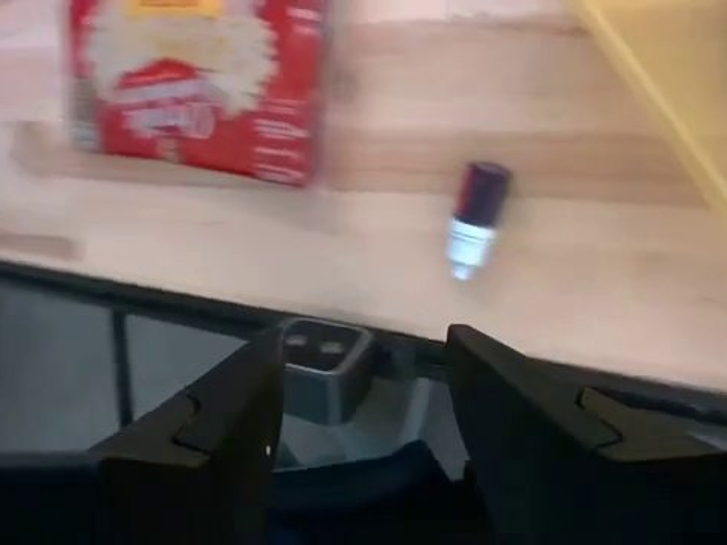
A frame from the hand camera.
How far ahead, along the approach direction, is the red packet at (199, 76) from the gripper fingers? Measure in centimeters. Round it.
Approx. 16cm.
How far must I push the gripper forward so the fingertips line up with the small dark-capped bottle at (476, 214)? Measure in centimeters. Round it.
Approx. 10cm.
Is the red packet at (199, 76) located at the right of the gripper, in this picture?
No.
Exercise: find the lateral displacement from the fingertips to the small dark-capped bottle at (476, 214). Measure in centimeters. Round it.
Right by 5cm.
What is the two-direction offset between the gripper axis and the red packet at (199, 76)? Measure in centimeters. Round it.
Left by 7cm; up by 6cm.
